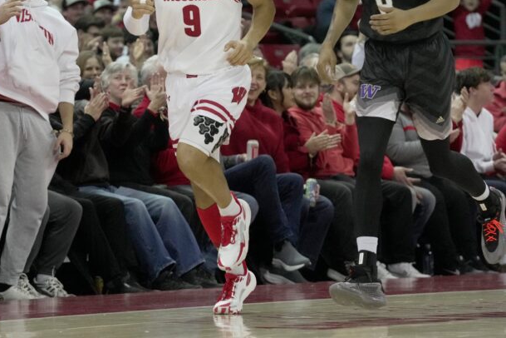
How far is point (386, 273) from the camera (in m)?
19.125
